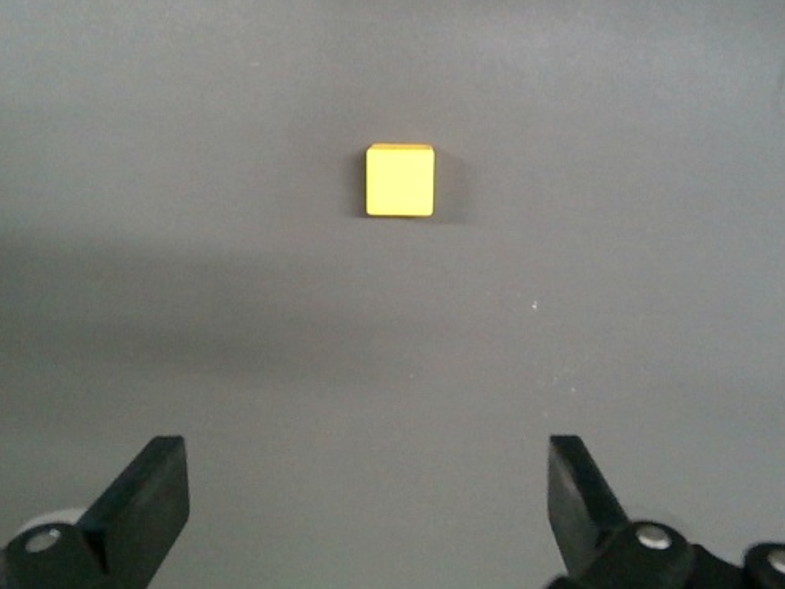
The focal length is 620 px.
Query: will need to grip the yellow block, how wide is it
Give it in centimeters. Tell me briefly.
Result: roughly 5.0 centimetres
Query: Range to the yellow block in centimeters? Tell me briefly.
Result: Depth: 46.0 centimetres.
